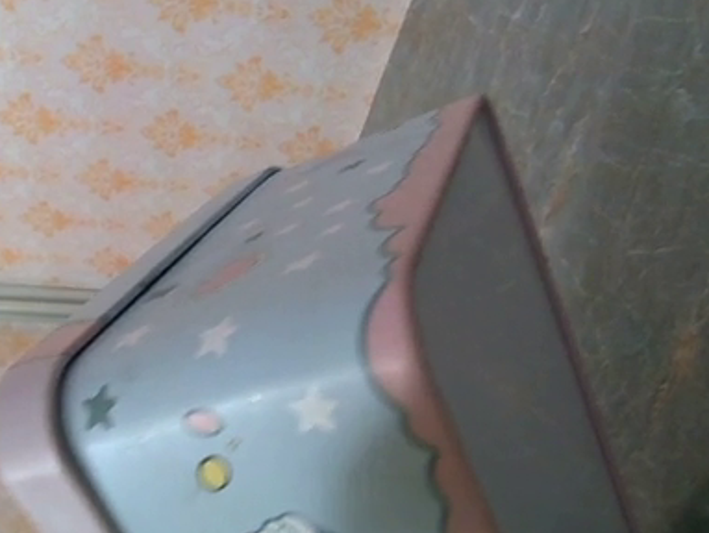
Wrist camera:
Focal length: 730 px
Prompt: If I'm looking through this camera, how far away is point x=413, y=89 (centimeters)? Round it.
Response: 51 centimeters

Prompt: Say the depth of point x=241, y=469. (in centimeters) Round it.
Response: 11 centimeters

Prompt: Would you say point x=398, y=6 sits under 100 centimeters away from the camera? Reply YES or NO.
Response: YES

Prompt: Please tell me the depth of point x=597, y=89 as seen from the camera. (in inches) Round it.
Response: 12 inches

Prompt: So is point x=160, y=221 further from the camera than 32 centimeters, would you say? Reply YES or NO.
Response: YES

